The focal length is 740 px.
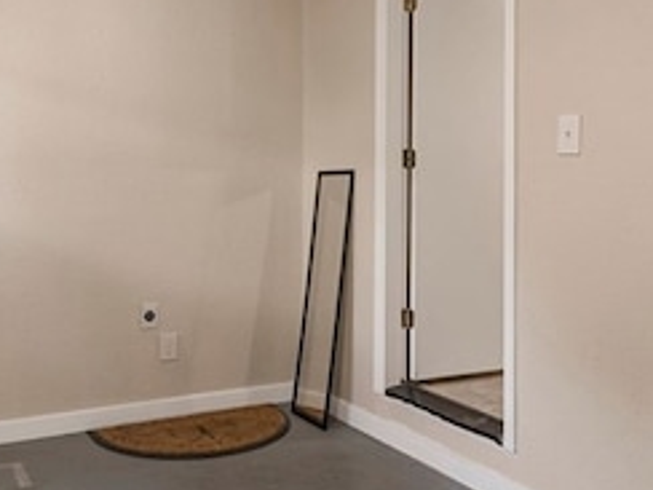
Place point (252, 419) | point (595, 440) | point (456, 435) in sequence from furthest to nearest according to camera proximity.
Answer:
point (252, 419) > point (456, 435) > point (595, 440)

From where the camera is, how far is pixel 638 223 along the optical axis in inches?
92.0

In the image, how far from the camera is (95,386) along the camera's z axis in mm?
3544

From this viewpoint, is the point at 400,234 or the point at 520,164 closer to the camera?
the point at 520,164

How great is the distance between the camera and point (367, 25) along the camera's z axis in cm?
349

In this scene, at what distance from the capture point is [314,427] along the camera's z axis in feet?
12.2

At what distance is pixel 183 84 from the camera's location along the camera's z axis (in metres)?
3.64

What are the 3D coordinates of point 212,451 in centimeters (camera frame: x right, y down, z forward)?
(-51, 88, 328)

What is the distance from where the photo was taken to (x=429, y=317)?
3657 mm

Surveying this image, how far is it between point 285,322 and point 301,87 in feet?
4.22

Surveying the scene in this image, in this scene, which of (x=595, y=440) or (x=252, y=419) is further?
(x=252, y=419)

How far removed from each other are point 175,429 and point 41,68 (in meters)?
1.81

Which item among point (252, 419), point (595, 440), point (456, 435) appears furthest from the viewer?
point (252, 419)

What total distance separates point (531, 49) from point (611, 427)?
4.15 ft

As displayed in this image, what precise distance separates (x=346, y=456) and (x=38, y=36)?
2.35m

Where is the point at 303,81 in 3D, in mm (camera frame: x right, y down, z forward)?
(-141, -903, 3973)

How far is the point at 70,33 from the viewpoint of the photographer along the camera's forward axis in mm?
3325

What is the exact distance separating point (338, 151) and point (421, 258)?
2.24ft

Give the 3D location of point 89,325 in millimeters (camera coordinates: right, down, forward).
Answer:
(-1152, 377, 3498)

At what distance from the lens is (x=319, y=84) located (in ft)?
12.7

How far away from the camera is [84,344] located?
3495 mm

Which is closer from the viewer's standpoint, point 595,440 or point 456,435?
point 595,440

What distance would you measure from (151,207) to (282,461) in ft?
4.42
